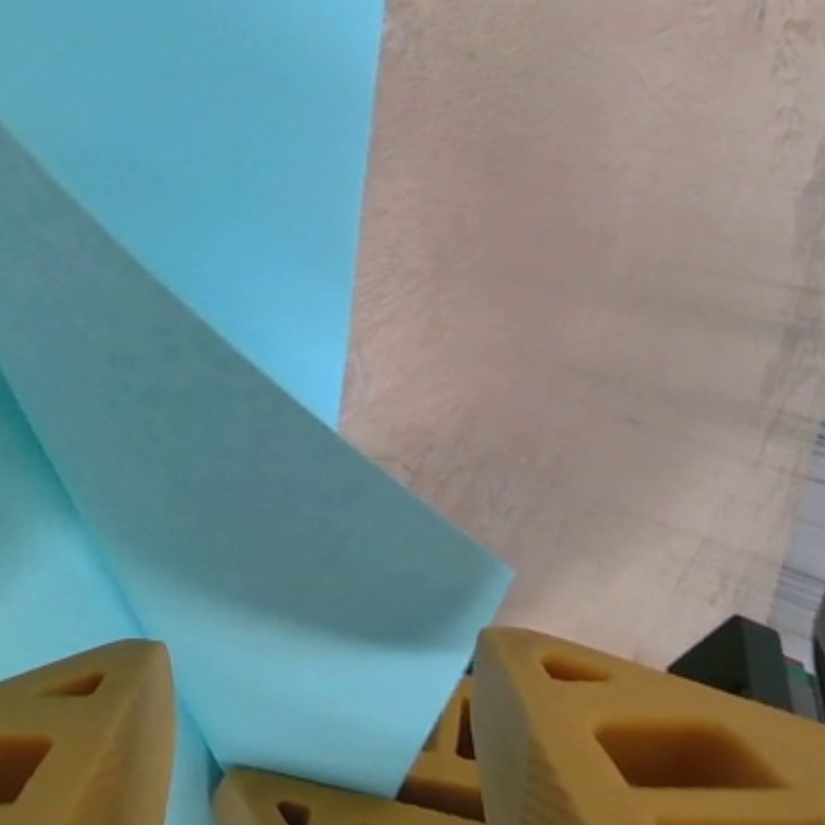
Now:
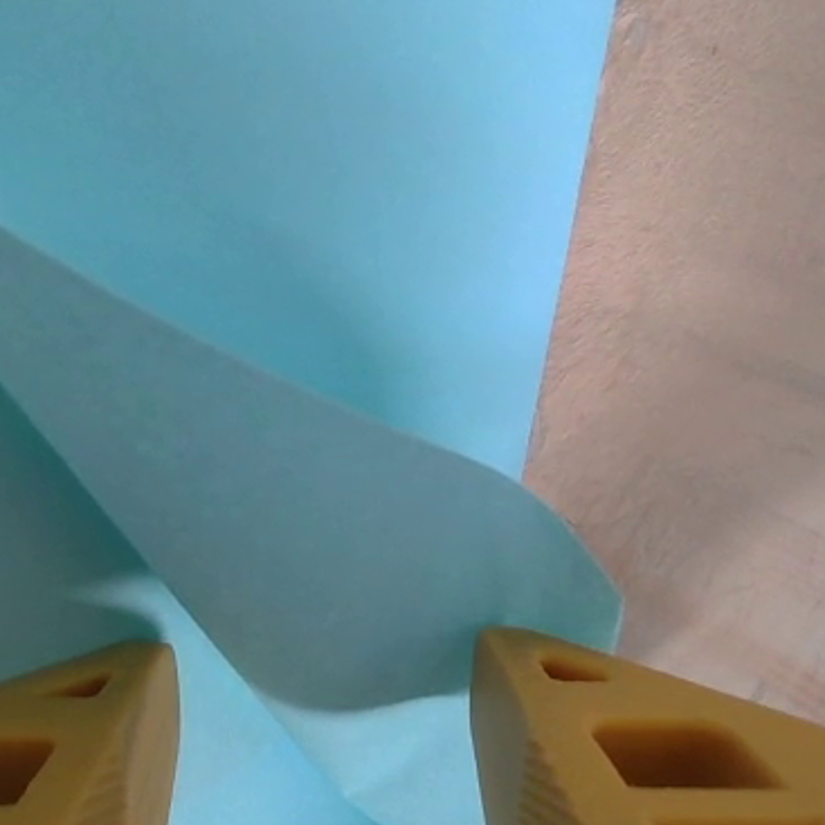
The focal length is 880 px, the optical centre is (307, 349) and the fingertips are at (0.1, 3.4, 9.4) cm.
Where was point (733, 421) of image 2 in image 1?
[555, 386]
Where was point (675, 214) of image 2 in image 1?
[461, 192]
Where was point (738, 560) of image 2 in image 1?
[588, 524]
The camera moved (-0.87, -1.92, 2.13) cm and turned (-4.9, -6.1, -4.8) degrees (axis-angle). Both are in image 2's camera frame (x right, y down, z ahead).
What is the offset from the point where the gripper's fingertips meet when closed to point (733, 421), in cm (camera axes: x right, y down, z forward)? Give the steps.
Same point in image 1: (555, 386)
Lens distortion: small
With the camera's turn undone = (555, 386) rotated by (4.9, 6.1, 4.8) degrees = (658, 336)
Parallax in y = 336 - 421 = -85 px
Pixels from centre = 336 - 349 = -13 px
Depth = (focal length * move down - pixels from centre * move ahead) / parallax = (880 * (-1.92) - (-13) * 2.13) / (-85) = (-1689.6 - (-27.69)) / (-85) = -1661.91 / (-85) = 19.6 cm
Right of the camera = (x - centre x) * depth / focal length = (733 - 307) * 19.6 / 880 = 9.5 cm
Down from the camera = (y - centre y) * depth / focal length = (421 - 349) * 19.6 / 880 = 1.6 cm
From the fingertips = (right, down, depth) - fingertips = (9.5, 1.6, 19.6) - (0.1, 3.4, 9.4) = (9.4, -1.8, 10.2) cm
Between the fingers? no
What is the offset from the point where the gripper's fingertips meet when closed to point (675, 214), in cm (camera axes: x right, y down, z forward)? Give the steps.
Same point in image 1: (461, 192)
Lens distortion: small
With the camera's turn undone = (461, 192) rotated by (4.9, 6.1, 4.8) degrees = (580, 126)
Parallax in x = 580 - 675 = -95 px
Pixels from centre = 580 - 307 = 273 px
Depth = (focal length * move right - pixels from centre * move ahead) / parallax = (880 * (-0.87) - 273 * 2.13) / (-95) = (-765.6 - 581.49) / (-95) = -1347.09 / (-95) = 14.2 cm
Right of the camera = (x - centre x) * depth / focal length = (675 - 307) * 14.2 / 880 = 5.9 cm
Down from the camera = (y - centre y) * depth / focal length = (214 - 349) * 14.2 / 880 = -2.2 cm
From the fingertips = (right, down, depth) - fingertips = (5.9, -2.2, 14.2) - (0.1, 3.4, 9.4) = (5.8, -5.6, 4.8) cm
Between the fingers? no
